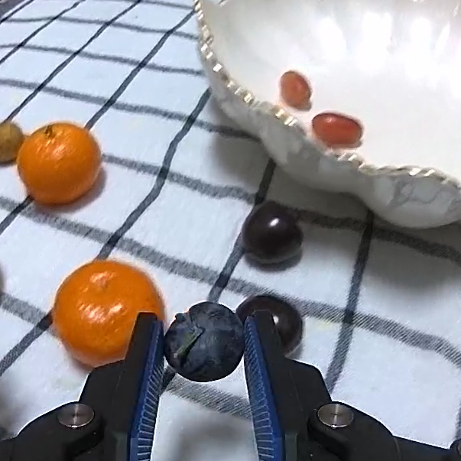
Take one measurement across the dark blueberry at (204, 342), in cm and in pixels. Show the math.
Actual size ≈ 2.1 cm
Edge pixels: (204, 302), (204, 381)
Apparent size = 381 - 302 = 79 px
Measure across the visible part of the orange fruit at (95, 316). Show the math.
Actual size ≈ 4.1 cm
Edge pixels: (66, 346), (141, 270)
Apparent size = sqrt((141 - 66)^2 + (346 - 270)^2) = 107 px
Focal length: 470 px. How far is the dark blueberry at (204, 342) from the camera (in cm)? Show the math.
Depth = focal length * actual size / apparent size = 470 * 2.1 / 79 = 12.5 cm
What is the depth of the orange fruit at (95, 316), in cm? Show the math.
Depth = focal length * actual size / apparent size = 470 * 4.1 / 107 = 18.0 cm
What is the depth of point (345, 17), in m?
0.35
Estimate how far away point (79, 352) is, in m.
0.17
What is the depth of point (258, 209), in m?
0.22
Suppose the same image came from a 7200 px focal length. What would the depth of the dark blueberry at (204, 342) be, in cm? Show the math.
Depth = focal length * actual size / apparent size = 7200 * 2.1 / 79 = 191.4 cm
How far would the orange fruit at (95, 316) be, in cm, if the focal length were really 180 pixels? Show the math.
Depth = focal length * actual size / apparent size = 180 * 4.1 / 107 = 6.9 cm
